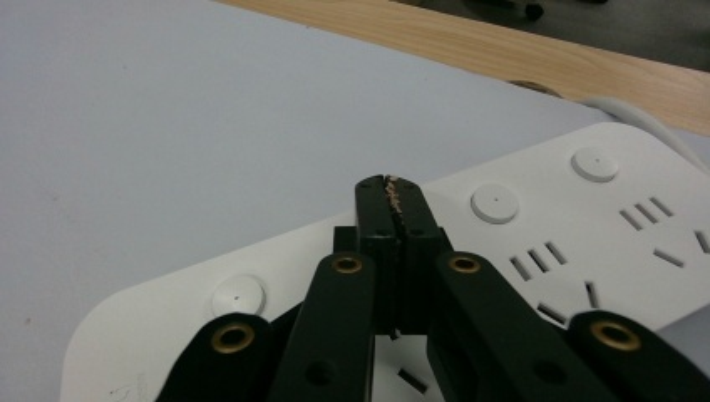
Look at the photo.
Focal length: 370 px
Output the position of the power strip relative to the camera: x, y, z in inches, axes x forward, y left, z up.
(4.5, -2.8, -0.1)
Give the round white button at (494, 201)'s coordinates in the camera frame, in inches, with axes x forward, y left, z up.
(4.6, -1.8, 0.0)
